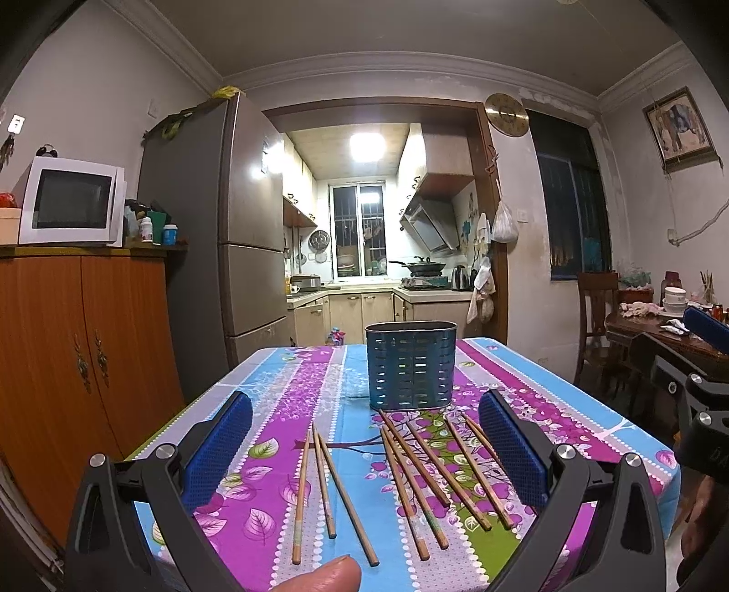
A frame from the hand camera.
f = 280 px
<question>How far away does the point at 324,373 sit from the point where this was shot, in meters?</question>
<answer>0.648 m</answer>
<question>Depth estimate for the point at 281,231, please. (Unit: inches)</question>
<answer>56.1 in</answer>
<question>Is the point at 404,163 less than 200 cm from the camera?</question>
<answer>no</answer>
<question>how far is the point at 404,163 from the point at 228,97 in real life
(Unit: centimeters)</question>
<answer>219.2 cm</answer>
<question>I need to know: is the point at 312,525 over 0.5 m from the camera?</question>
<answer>no</answer>
